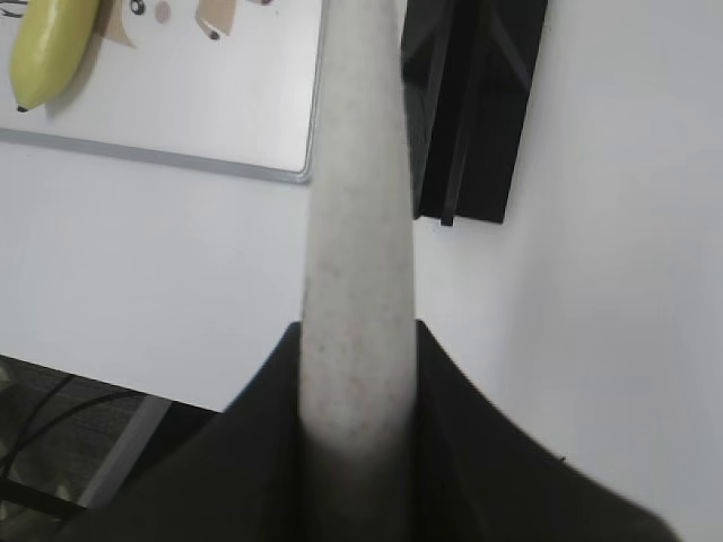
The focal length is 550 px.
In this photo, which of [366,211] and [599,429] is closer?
[366,211]

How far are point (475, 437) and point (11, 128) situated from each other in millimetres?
412

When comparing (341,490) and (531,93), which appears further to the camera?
(531,93)

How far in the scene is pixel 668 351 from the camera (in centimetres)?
33.1

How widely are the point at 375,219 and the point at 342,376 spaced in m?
0.025

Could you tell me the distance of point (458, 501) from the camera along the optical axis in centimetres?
6.1

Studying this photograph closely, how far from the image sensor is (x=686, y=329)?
12.91 inches

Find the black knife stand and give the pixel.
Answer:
[475, 102]

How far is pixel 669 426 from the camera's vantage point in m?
0.337

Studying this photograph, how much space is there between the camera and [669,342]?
13.02 inches

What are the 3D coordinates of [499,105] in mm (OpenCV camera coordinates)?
(79, -84, 323)

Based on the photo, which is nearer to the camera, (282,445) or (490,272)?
(282,445)

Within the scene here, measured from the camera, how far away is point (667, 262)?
32.5 centimetres

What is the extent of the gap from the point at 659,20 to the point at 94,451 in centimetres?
148.5

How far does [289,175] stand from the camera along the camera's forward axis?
13.76 inches

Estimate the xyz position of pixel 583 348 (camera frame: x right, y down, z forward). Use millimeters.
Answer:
(134, 60, 339)

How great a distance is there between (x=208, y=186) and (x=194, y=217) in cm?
2.3

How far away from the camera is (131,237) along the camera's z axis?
1.244 feet
